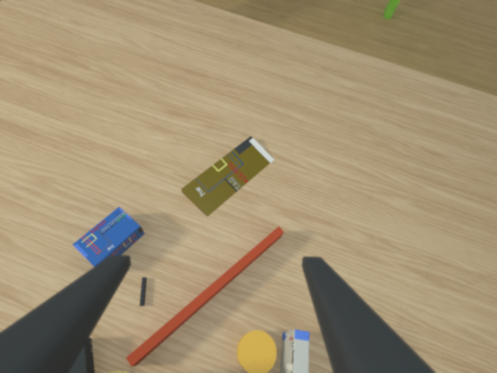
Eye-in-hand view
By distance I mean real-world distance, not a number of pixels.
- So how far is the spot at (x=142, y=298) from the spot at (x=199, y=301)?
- 7.1 centimeters
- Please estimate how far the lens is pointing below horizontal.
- 60°
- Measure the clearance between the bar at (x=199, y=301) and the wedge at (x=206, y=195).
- 8.0 centimeters
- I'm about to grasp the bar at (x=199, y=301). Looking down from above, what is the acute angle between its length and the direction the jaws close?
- 42°
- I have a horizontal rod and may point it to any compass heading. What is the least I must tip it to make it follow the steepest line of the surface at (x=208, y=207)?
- 10°
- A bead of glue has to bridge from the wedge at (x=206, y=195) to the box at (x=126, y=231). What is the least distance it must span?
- 7.7 centimeters
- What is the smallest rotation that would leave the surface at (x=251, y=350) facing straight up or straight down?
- 0°
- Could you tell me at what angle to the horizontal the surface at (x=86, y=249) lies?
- 0°
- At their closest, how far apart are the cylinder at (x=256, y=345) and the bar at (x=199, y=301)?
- 5.7 centimeters
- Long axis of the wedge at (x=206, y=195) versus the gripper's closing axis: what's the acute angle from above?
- 47°
